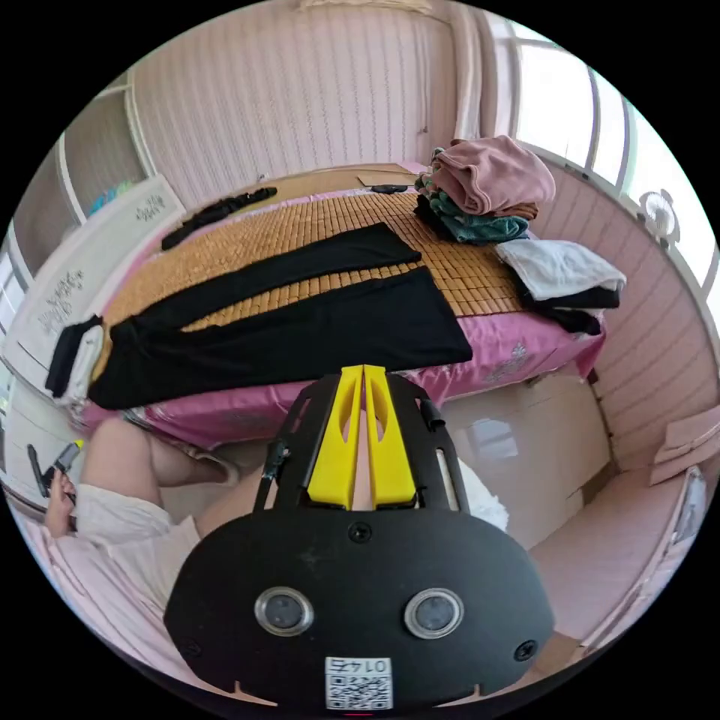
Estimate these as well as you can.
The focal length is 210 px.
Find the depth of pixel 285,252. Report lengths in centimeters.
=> approximately 47.8 centimeters
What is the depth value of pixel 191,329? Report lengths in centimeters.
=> approximately 36.6 centimeters
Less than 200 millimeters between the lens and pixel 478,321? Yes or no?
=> no
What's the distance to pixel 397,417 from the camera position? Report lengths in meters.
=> approximately 0.083 meters
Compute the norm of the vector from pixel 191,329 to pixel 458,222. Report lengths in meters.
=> approximately 0.693 meters
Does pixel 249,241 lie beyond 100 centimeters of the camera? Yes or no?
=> no
